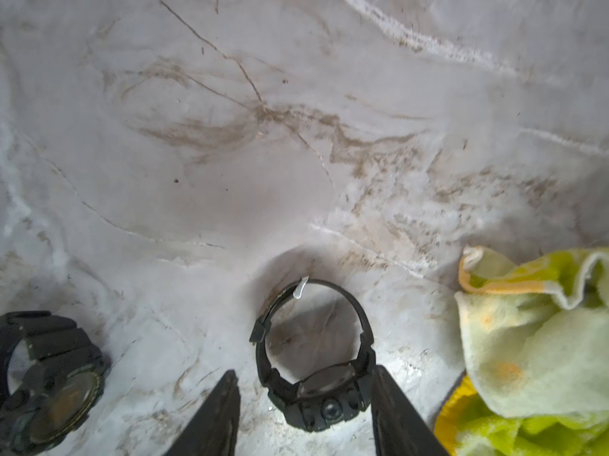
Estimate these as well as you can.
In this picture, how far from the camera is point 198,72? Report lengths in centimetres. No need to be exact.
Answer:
18 cm, roughly.
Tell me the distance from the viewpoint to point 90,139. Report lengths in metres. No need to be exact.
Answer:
0.17 m or so.
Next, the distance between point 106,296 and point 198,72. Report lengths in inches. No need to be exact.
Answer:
6 in or so.
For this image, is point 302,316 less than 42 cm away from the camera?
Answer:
yes
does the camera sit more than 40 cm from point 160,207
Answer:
no
